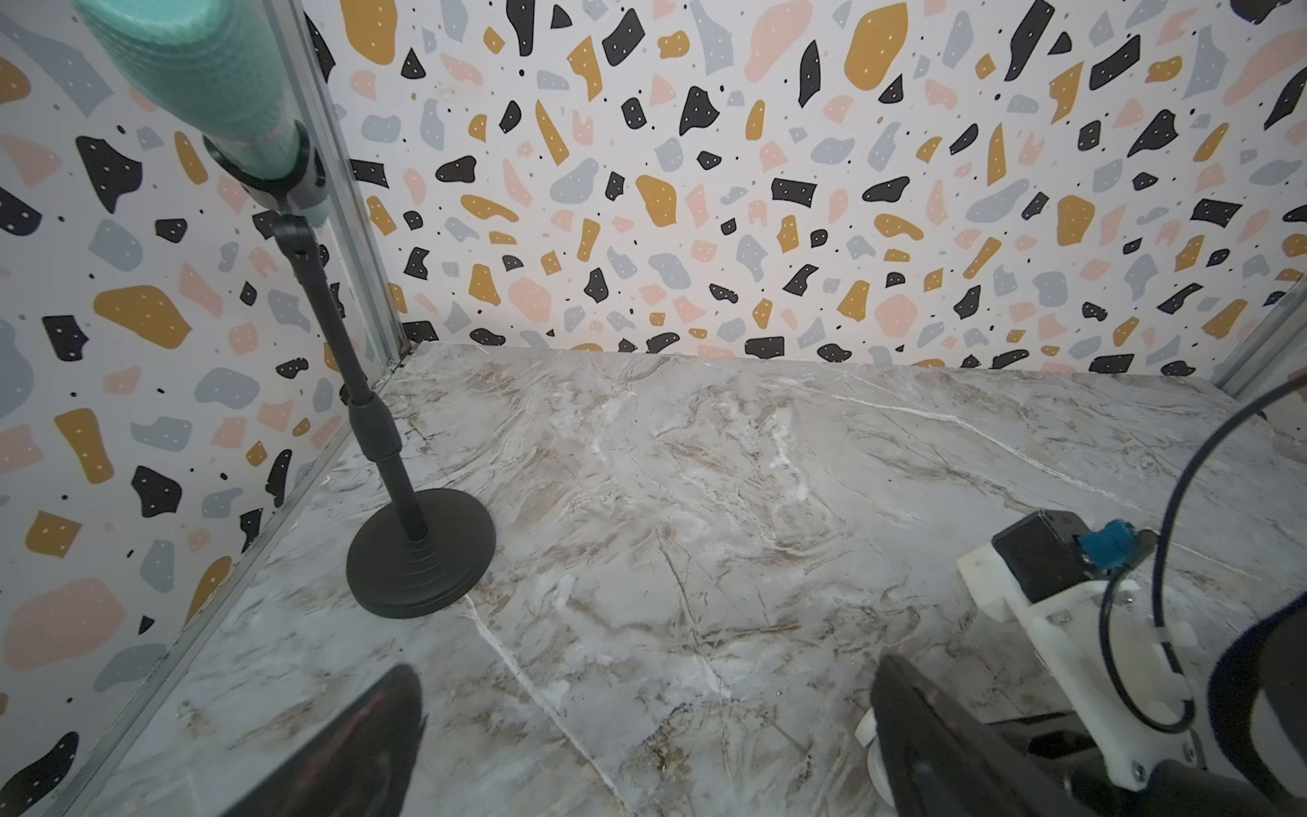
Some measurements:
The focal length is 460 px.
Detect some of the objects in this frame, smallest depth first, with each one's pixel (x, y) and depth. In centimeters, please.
mint green textured object: [216, 65]; 13.6 cm
black round-base stand: [389, 574]; 35.5 cm

